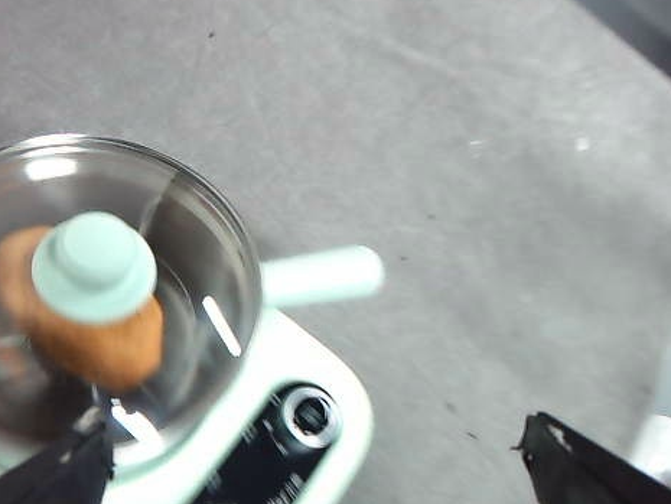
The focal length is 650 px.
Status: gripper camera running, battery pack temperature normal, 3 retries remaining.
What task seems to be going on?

Cooking, or handling a covered pot

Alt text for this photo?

A lidded pot with orange-brown food inside sits on a pale green electric cooker on a grey surface.

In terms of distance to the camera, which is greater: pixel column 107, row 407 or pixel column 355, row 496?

pixel column 355, row 496

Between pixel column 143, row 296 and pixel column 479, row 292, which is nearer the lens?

pixel column 143, row 296

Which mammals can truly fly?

Bats are the only mammals capable of true flight.

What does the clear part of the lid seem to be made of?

It looks like glass, or possibly clear plastic.

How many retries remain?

There are 3 retries remaining.

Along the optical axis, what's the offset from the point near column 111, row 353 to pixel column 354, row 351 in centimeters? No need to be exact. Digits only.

21

